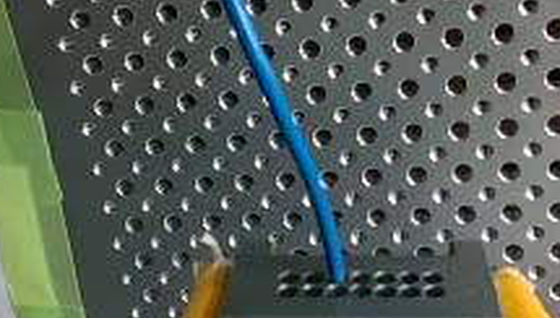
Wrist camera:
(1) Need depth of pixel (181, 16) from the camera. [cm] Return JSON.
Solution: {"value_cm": 34.0}
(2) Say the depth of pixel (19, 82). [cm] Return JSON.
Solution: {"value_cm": 37.2}
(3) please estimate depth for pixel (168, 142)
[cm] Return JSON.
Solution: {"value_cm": 36.6}
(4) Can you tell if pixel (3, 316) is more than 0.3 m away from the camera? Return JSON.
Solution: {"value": true}
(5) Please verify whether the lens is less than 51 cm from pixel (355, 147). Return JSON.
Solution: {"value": true}
